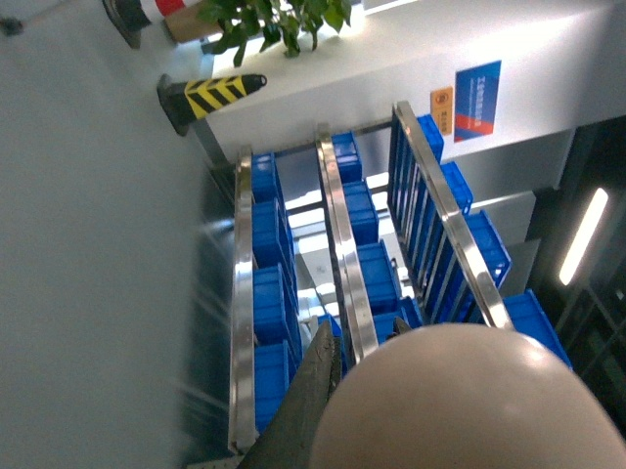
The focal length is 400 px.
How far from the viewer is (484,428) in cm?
6.9

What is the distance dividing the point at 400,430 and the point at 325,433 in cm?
1.6

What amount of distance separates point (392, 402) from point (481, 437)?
0.017 m

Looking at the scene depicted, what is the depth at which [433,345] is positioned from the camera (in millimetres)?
85

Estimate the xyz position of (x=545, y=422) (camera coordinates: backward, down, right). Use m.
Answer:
(-0.069, 0.031, 0.039)

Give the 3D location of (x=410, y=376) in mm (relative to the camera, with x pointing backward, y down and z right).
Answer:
(-80, 27, 18)

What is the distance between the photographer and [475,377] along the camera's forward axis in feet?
0.248

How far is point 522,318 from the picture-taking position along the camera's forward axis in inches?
61.90

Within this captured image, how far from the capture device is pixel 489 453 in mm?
67

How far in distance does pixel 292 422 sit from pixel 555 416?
0.049 m

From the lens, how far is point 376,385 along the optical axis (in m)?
0.082

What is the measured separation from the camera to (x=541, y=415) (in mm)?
69

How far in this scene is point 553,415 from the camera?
6.9 centimetres

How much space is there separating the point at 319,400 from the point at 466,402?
0.104 feet

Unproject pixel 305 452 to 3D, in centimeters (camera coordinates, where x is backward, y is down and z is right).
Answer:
(-7.6, 4.1, -0.3)

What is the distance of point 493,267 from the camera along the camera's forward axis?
1.786 m
